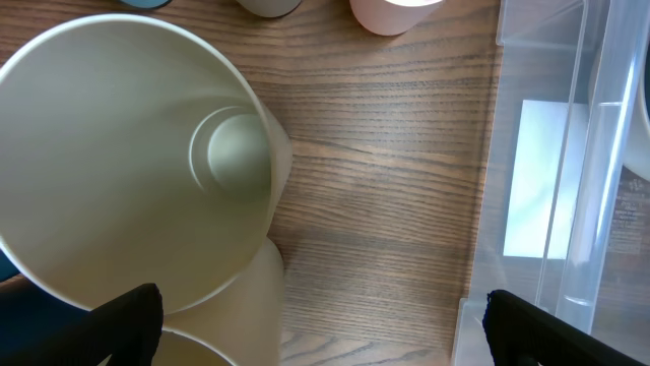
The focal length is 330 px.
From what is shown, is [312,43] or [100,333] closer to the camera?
[100,333]

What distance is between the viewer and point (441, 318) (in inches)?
10.91

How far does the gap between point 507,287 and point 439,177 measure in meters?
0.109

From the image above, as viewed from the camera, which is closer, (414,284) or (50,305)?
(50,305)

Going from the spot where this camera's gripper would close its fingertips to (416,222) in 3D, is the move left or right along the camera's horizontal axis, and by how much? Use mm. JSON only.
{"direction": "right", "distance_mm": 75}

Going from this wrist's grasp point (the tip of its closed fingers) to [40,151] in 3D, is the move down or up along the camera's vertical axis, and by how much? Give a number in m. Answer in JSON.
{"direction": "up", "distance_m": 0.045}

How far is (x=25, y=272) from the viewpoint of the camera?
0.100 meters

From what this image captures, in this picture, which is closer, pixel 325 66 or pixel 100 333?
pixel 100 333

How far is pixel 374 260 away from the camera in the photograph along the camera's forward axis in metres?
0.272

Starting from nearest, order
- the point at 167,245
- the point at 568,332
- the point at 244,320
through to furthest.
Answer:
the point at 568,332, the point at 244,320, the point at 167,245

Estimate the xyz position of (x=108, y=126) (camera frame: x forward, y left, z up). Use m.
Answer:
(0.147, 0.098, 0.026)

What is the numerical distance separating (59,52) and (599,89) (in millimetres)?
329

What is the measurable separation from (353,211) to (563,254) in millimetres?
175

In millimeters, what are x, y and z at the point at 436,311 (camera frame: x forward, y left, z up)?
(277, -93, -107)

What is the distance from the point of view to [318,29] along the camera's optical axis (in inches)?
9.92

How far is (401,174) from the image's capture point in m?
0.264

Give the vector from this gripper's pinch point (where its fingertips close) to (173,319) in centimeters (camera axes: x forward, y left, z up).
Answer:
(1.2, 4.9, -1.1)

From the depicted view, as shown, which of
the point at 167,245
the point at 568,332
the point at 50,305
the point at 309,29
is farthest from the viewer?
the point at 309,29

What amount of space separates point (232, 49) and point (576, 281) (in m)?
0.336

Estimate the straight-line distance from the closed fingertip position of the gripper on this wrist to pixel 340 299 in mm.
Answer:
192

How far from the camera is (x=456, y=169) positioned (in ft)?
0.861

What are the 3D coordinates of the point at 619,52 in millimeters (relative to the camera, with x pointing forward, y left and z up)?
(247, -222, 100)

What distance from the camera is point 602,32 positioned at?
0.246 meters

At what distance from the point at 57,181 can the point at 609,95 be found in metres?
0.348

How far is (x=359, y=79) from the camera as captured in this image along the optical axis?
25.6cm

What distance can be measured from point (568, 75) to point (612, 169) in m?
0.079

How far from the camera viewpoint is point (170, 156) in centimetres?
21.4
